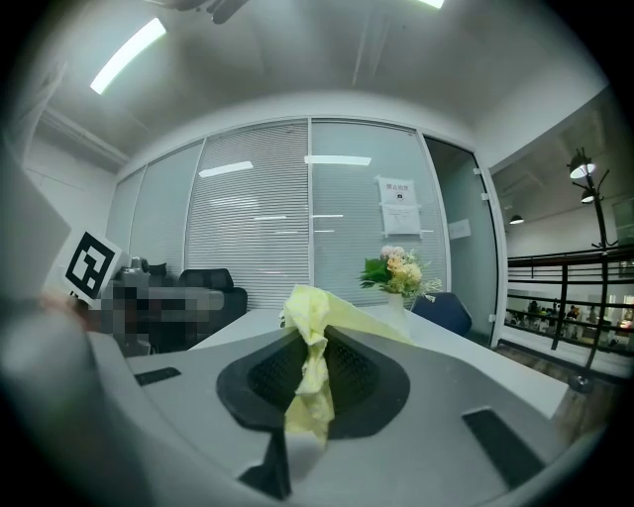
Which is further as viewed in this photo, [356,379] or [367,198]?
[367,198]

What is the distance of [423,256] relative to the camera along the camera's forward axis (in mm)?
1027

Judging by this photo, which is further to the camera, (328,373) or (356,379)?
(328,373)

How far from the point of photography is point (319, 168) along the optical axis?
1.106m

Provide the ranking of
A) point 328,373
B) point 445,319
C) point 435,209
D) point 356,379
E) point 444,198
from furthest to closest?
point 444,198 → point 435,209 → point 445,319 → point 328,373 → point 356,379

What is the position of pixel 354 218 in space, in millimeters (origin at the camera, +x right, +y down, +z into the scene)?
(291, -258, 1066)

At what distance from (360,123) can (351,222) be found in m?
1.052

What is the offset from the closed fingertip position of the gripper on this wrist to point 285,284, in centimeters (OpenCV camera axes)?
(-19.5, 16.8, 91.9)

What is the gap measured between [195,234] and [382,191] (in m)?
1.591

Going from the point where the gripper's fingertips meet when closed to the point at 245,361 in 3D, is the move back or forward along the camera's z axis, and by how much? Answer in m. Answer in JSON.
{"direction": "back", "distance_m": 0.052}

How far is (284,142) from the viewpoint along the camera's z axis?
1.144m

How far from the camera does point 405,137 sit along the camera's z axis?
1.125m

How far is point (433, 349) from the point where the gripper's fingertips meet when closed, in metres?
0.562

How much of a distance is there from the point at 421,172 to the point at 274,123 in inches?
57.49

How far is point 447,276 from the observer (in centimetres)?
98.9

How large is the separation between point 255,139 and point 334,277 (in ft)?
4.742

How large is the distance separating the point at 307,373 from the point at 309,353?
18mm

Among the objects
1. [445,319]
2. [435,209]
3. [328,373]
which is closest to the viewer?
[328,373]

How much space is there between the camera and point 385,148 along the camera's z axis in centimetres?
111.1

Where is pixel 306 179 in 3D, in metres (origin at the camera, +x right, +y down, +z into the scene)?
(-0.063, -0.577, 1.100)

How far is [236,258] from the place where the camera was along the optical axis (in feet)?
3.441

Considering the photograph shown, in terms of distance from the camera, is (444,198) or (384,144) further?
(444,198)

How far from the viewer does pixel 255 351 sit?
0.065m

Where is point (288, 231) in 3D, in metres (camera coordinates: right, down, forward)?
(-0.187, -0.160, 1.064)

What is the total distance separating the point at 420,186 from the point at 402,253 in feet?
3.428

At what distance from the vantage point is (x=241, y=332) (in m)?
0.591

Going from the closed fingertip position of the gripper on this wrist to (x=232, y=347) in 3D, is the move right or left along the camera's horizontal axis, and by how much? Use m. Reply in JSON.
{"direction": "left", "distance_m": 0.036}
